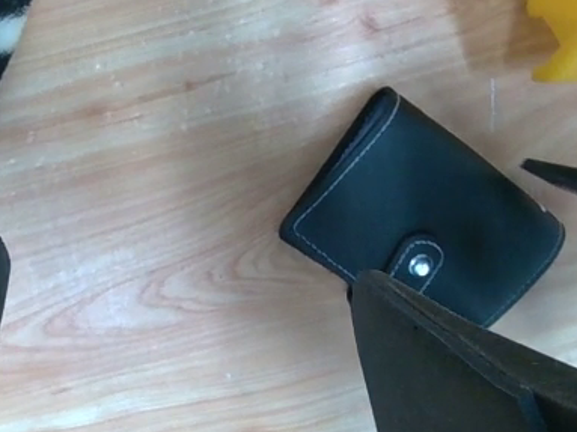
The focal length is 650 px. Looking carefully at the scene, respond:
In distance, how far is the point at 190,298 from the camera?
0.918 feet

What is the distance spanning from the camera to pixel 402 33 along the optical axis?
0.893 ft

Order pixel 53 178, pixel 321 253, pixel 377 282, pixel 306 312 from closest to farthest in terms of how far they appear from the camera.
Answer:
pixel 377 282
pixel 53 178
pixel 321 253
pixel 306 312

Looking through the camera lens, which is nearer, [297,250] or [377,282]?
[377,282]

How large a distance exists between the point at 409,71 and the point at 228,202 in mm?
91

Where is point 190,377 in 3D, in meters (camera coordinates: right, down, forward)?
(-0.045, 0.072, 0.291)

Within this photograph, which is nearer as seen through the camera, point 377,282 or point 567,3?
point 377,282

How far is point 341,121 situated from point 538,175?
84 mm

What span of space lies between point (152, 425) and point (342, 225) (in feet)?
0.414

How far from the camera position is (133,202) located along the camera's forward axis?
0.853ft

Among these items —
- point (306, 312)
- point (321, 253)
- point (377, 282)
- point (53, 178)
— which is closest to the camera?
point (377, 282)

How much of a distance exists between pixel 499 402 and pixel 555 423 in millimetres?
12

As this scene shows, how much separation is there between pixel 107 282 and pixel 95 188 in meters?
0.041

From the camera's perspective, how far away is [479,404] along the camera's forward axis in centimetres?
9.2

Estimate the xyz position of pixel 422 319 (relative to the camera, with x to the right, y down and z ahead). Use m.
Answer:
(0.021, 0.017, 0.113)

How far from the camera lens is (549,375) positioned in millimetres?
92

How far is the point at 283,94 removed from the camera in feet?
0.870

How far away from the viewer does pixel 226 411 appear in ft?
0.989

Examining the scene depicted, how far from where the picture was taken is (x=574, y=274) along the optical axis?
33.1 centimetres

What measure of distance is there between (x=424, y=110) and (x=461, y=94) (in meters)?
0.017

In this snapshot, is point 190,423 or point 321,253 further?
point 190,423

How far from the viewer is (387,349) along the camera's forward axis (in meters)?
0.128

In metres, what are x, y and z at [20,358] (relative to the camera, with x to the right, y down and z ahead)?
(-0.115, 0.062, 0.266)
